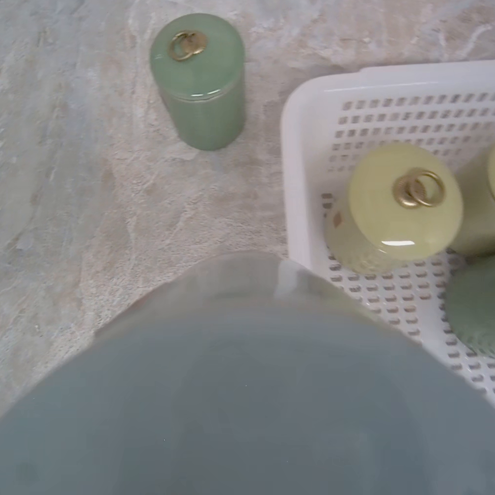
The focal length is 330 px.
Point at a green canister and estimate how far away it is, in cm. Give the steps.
Location: (198, 51)
Edges: (156, 82), (244, 81)
Size in pixels = √((244 - 156)² + (82 - 81)²) = 88 px
Real size ≈ 7.0 cm
Depth = focal length × real size / size in pixels = 330 × 7.0 / 88 = 26.2 cm
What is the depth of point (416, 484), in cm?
6.1
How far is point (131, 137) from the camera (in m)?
0.344
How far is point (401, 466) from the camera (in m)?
0.062
